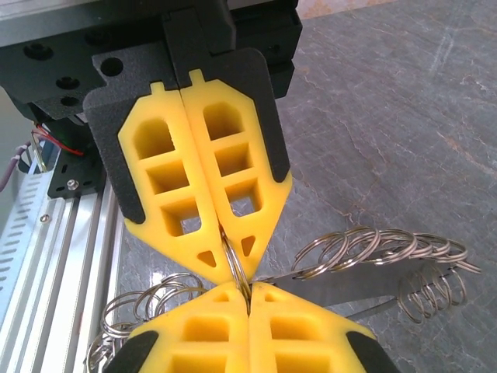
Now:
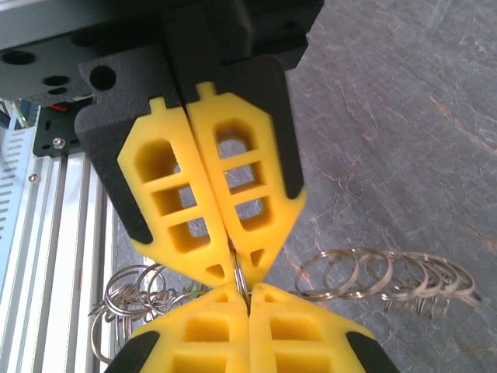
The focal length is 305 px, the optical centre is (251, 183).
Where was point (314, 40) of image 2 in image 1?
[318, 85]
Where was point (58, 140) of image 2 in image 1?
[72, 181]
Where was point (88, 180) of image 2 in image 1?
[97, 220]
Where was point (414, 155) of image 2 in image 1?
[427, 189]
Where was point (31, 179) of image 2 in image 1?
[42, 219]
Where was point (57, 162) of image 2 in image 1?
[69, 203]
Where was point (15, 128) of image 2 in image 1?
[34, 172]
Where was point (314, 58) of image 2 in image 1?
[319, 101]
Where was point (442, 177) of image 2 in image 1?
[459, 210]
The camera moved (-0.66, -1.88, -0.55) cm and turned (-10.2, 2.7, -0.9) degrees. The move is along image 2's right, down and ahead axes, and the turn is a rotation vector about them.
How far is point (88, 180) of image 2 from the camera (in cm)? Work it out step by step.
In image 1: (97, 220)
Lens distortion: small
With the camera's turn undone = (97, 220) rotated by (10.2, -2.7, 0.9) degrees = (79, 163)
Shift in y = 163 − 180 = -17 px
Pixels from centre = 163 − 183 = -20 px
Depth = (focal length × move down − pixels from centre × move ahead) / shift = (305 × (-1.88) − (-20) × (-0.55)) / (-17) = (-573.4 − 11) / (-17) = -584.4 / (-17) = 34.4 cm
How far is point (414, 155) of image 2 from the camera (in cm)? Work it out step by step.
In image 1: (427, 189)
Lens distortion: small
With the camera's turn undone = (427, 189) rotated by (10.2, -2.7, 0.9) degrees = (411, 137)
Shift in y = 137 − 155 = -18 px
Pixels from centre = 137 − 183 = -46 px
Depth = (focal length × move down − pixels from centre × move ahead) / shift = (305 × (-1.88) − (-46) × (-0.55)) / (-18) = (-573.4 − 25.3) / (-18) = -598.7 / (-18) = 33.3 cm
